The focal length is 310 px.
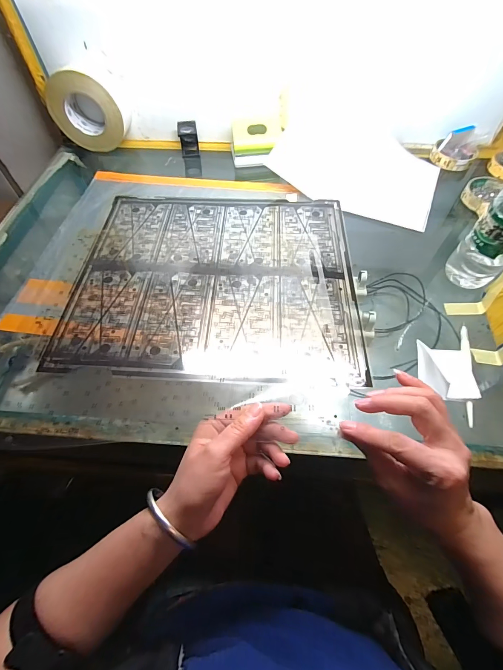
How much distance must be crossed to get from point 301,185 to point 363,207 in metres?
0.136

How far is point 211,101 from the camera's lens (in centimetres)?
65.6

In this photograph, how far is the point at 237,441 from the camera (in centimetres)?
26.2

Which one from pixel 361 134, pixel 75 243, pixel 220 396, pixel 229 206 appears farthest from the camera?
pixel 361 134

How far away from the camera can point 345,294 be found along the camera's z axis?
1.467ft

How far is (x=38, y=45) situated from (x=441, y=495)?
2.991ft

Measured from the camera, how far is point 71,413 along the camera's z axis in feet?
1.132

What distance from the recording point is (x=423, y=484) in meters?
0.242

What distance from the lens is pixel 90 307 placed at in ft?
1.414

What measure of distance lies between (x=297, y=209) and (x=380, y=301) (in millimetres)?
268

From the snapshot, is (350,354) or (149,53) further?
(149,53)

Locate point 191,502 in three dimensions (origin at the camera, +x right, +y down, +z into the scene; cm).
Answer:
(-4.8, 13.3, 24.6)

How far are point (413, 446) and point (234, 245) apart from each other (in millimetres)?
383

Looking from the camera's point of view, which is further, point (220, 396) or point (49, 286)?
point (49, 286)

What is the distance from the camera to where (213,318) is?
0.421 m

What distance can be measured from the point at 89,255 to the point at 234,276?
24.3 centimetres

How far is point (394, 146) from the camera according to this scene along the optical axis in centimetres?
62.9

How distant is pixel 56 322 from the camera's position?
419 mm

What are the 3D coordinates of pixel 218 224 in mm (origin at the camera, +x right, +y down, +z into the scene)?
(-58, -194, 527)

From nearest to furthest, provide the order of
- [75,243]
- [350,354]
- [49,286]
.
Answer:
[350,354]
[49,286]
[75,243]

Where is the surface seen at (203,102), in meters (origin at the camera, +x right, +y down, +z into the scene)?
(-0.106, -0.511, 0.655)

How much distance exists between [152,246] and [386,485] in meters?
0.455
